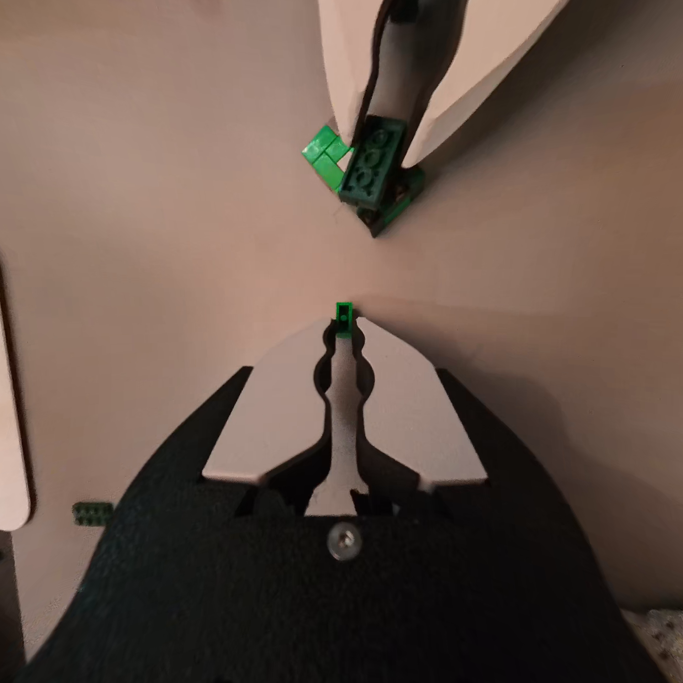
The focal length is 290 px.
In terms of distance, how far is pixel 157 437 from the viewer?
18.7 cm

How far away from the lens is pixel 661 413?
4.96 inches

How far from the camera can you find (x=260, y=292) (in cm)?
16.1

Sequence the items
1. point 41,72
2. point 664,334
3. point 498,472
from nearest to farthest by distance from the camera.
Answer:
point 498,472 < point 664,334 < point 41,72

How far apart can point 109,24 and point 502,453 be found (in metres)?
0.282

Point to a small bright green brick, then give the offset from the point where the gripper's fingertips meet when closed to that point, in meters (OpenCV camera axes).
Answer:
(343, 318), offset (0.000, -0.002, -0.007)

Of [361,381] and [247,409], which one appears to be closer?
[247,409]

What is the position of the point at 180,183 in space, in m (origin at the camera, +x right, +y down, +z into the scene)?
(-0.092, -0.090, 0.164)

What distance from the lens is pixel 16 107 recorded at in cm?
18.2

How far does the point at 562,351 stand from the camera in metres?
0.132

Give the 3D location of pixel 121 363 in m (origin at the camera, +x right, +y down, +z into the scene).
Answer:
(-0.144, 0.015, 0.187)

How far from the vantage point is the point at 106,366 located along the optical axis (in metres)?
0.190

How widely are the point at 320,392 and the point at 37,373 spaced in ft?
0.791

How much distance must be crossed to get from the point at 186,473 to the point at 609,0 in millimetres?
223

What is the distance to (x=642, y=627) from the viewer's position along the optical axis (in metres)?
0.134

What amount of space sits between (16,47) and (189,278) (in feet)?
0.592

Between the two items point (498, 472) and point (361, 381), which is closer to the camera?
point (498, 472)

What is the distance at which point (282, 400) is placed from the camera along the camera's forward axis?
0.271ft
